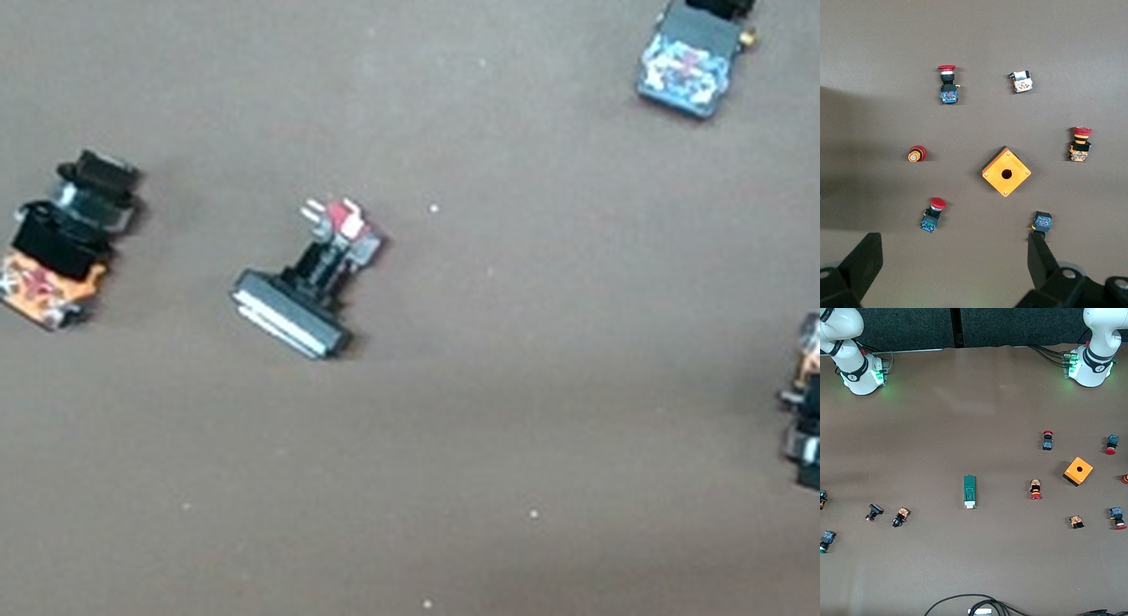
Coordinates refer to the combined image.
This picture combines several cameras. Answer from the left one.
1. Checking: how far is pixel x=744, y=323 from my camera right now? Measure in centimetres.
It's 53.9 centimetres away.
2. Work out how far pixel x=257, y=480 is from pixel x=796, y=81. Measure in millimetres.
Roughly 302 millimetres.
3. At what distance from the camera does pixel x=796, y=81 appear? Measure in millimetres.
526 millimetres, roughly.
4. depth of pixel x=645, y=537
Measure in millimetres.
About 556 millimetres.
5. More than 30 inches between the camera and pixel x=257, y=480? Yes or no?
No
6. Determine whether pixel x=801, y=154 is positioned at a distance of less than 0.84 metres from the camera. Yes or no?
Yes
